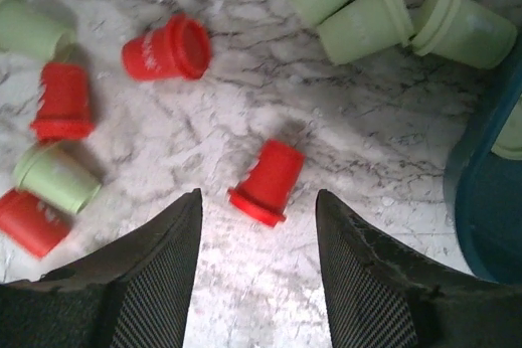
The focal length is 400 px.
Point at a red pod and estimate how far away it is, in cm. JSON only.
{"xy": [261, 195], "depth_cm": 20.9}
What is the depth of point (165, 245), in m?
0.093
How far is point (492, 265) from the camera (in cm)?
18.9
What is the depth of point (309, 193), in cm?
23.6
